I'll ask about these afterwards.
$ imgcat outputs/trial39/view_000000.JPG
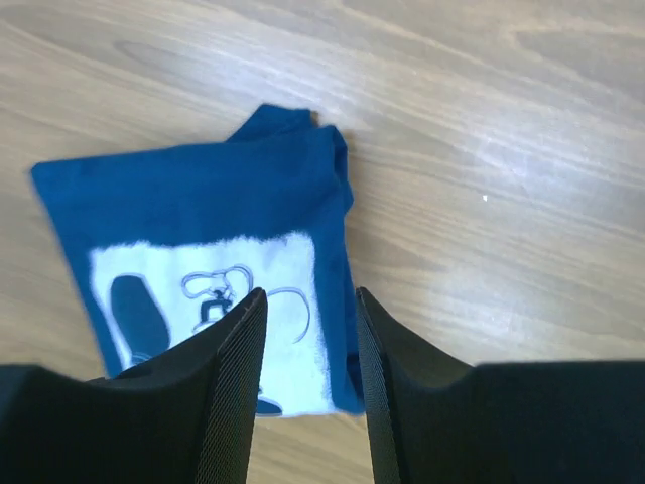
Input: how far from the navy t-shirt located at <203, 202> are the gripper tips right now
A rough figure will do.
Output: 5 inches.
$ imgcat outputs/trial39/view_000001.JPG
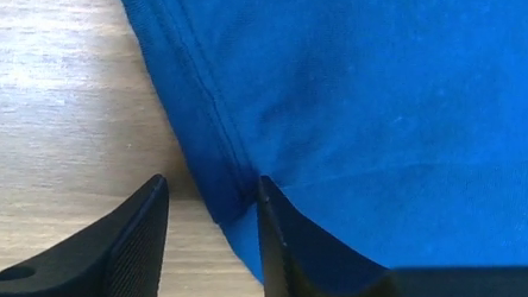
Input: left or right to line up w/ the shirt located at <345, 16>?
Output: Right.
